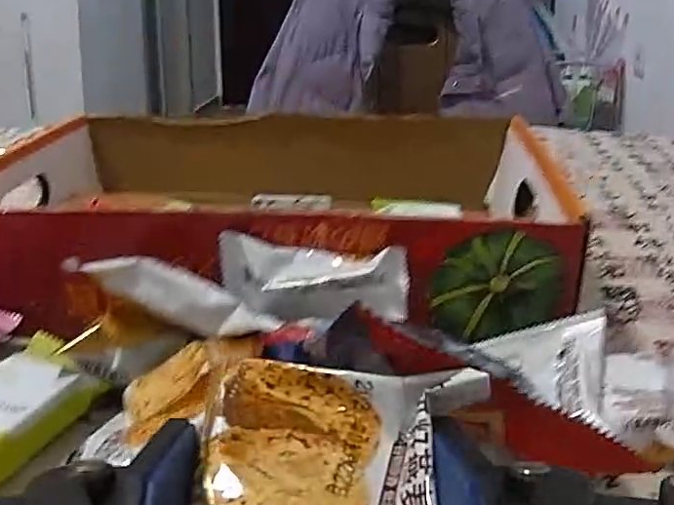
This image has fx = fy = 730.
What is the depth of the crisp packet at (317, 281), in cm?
30.6
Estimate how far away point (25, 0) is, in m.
2.685
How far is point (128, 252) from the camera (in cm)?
31.8
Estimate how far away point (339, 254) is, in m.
0.304
